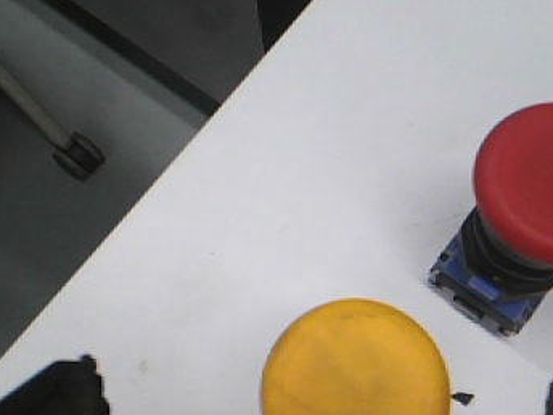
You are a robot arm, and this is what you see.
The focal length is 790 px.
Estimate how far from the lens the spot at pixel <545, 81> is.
259 mm
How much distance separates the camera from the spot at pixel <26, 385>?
106 mm
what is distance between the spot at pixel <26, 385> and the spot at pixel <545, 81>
207 mm
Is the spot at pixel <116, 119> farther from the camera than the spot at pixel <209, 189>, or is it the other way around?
the spot at pixel <116, 119>
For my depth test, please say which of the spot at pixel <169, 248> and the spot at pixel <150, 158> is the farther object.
the spot at pixel <150, 158>
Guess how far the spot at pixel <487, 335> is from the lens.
231 mm
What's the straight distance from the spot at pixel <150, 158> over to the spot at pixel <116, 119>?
76 mm
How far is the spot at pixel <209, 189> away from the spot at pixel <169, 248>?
23 mm
